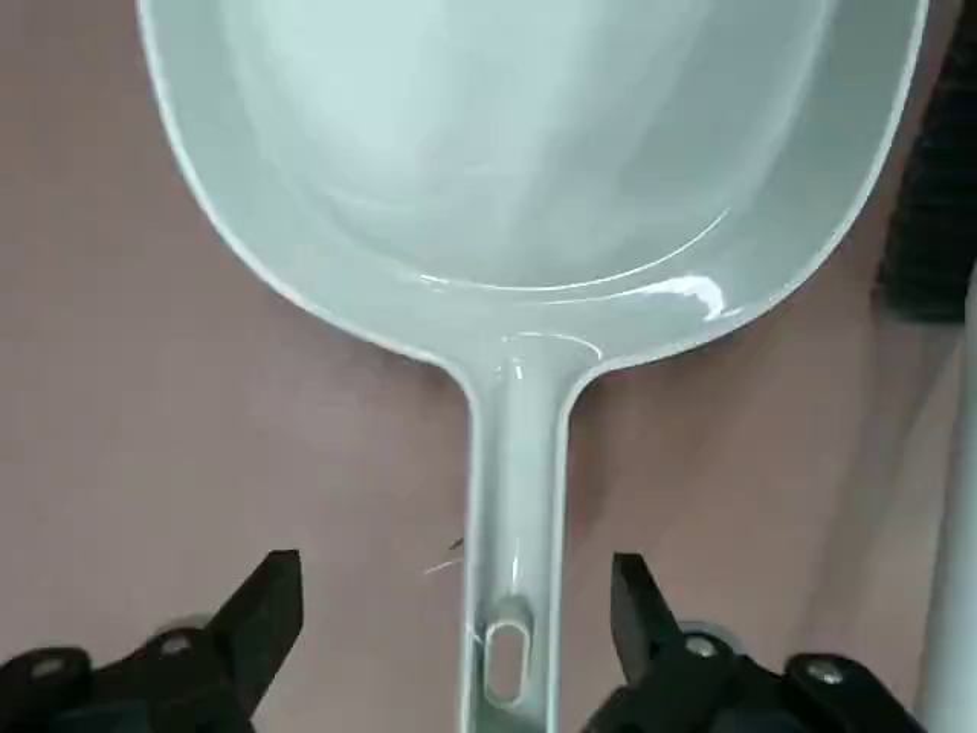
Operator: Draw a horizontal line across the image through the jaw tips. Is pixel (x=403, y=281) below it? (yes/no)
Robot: No.
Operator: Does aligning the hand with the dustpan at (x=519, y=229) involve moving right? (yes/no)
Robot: yes
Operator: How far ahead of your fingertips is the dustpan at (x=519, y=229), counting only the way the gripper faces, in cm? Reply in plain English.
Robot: To be level with the dustpan at (x=519, y=229), the gripper must still advance 7.3 centimetres.
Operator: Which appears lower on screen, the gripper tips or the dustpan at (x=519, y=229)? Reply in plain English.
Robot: In the photo, the gripper tips appear lower than the dustpan at (x=519, y=229).
